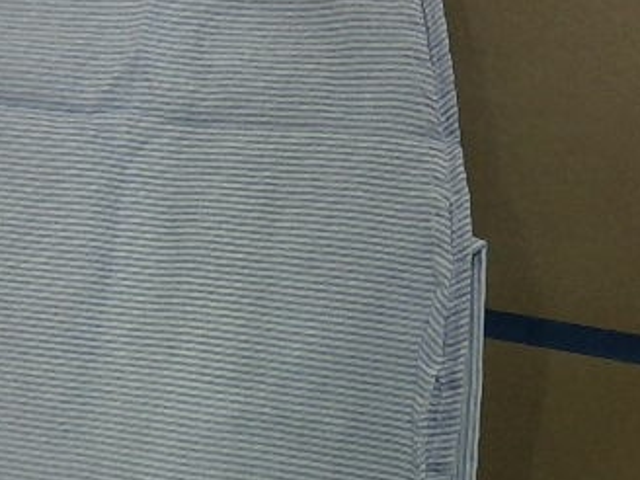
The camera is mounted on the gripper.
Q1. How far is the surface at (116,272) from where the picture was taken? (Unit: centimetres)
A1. about 33.0 cm

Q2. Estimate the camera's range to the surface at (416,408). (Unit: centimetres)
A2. about 29.9 cm

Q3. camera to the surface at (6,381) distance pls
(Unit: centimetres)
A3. about 33.3 cm

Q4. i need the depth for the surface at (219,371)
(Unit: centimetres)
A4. about 31.5 cm

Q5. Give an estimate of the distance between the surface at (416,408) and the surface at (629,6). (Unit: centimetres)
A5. about 15.9 cm

